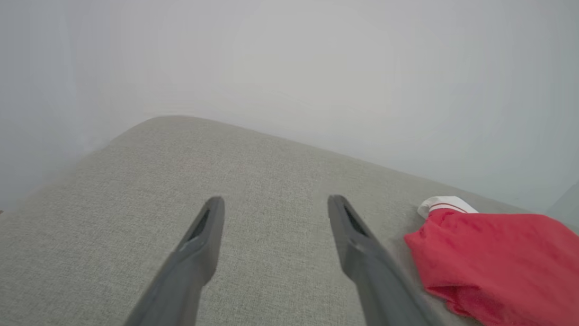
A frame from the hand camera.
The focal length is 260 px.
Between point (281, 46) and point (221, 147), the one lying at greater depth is point (281, 46).
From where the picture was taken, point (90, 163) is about 12.4 inches away.
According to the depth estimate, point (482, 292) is 9.4 inches from the camera.
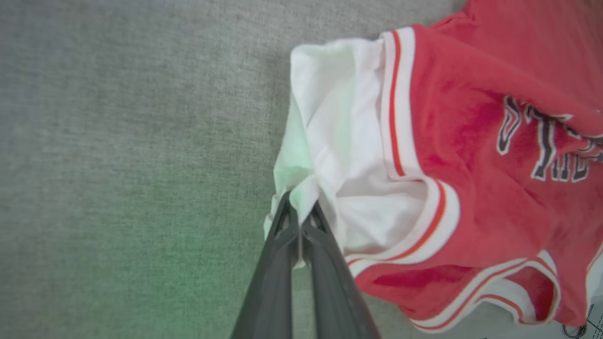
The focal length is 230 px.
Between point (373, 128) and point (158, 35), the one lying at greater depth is point (373, 128).
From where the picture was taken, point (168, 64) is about 3.5 inches away.
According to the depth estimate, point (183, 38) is 3.5 inches from the camera.
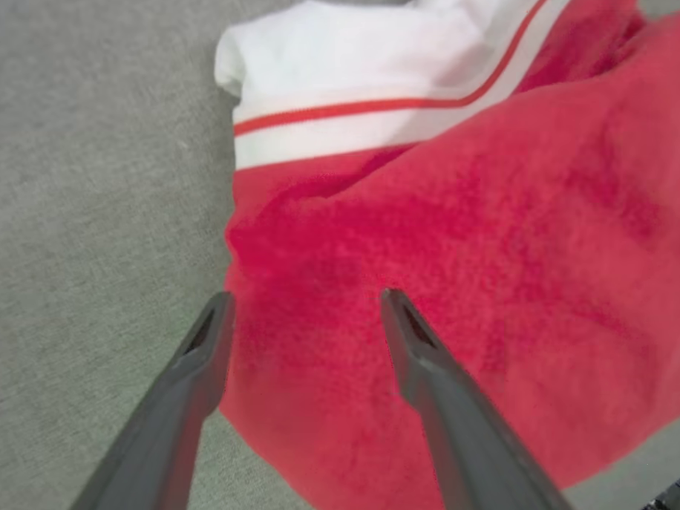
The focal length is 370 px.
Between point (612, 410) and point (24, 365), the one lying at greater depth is point (612, 410).
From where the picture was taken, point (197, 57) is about 4.9 inches away.
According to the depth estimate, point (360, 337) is 5.0 inches from the camera.
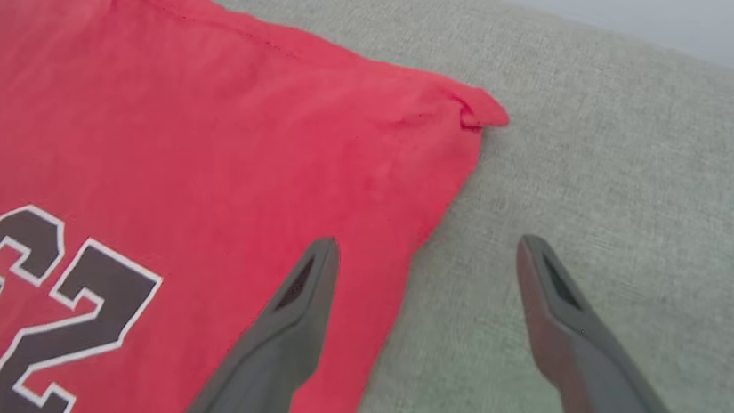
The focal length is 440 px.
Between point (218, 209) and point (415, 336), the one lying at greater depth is point (218, 209).
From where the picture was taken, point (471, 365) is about 7.5 inches away.
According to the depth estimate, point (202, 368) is 7.9 inches from the camera.
